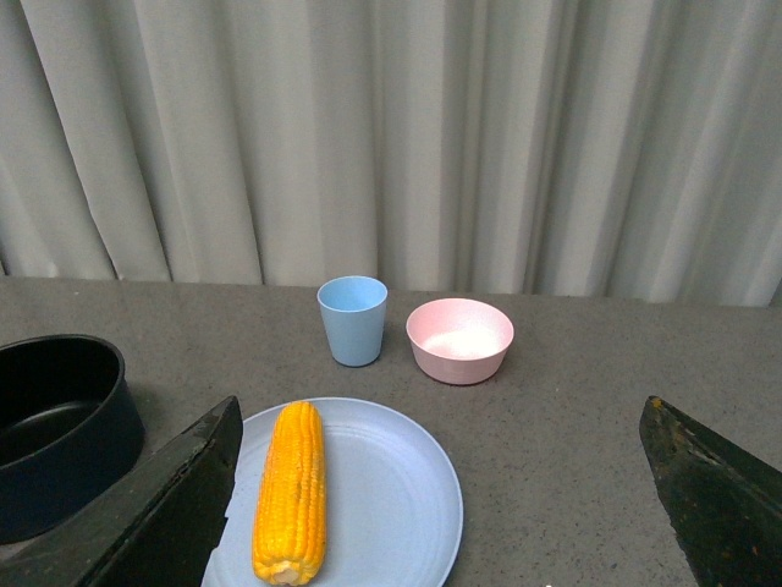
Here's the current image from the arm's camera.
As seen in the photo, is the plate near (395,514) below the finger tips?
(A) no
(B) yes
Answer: B
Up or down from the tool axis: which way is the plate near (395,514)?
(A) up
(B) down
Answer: B
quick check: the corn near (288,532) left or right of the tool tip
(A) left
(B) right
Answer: A
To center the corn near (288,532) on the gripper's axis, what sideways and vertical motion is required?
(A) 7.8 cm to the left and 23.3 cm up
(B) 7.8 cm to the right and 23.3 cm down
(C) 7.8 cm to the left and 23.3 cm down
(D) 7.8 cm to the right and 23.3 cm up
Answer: C
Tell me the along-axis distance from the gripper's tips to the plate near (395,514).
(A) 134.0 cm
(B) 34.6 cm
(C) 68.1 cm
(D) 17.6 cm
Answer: D
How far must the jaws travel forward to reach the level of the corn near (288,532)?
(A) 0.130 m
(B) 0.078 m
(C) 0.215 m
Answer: A
